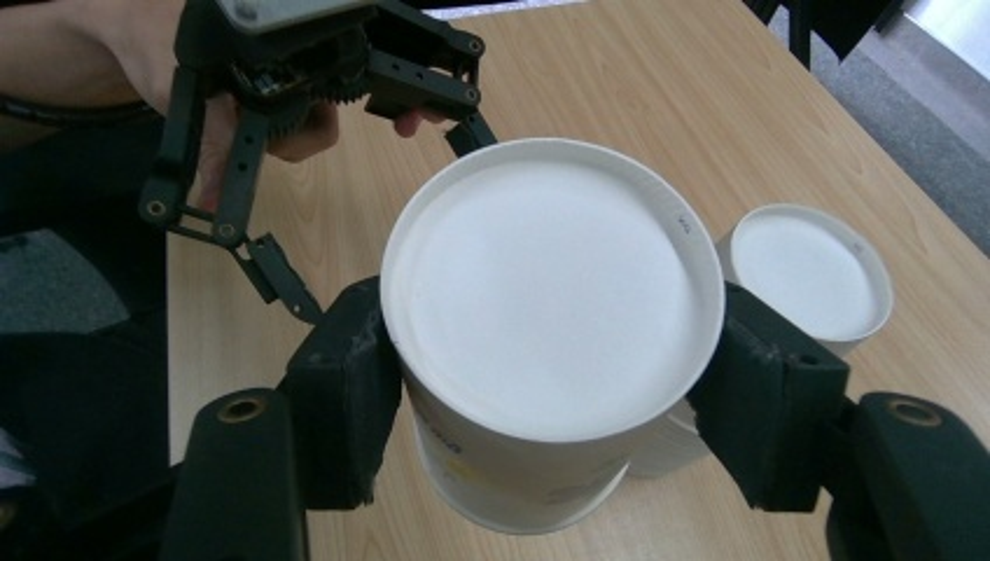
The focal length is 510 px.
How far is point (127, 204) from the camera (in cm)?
41.0
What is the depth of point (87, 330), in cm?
99.3
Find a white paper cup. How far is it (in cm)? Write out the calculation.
Position in the image: (554, 288)
Endpoints: (398, 220), (659, 421)
Apparent span = √((659 − 398)² + (421 − 220)²) = 329 px
Actual span ≈ 4.8 cm
Depth = focal length × actual span / apparent span = 510 × 4.8 / 329 = 7.4 cm
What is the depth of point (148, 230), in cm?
44.3
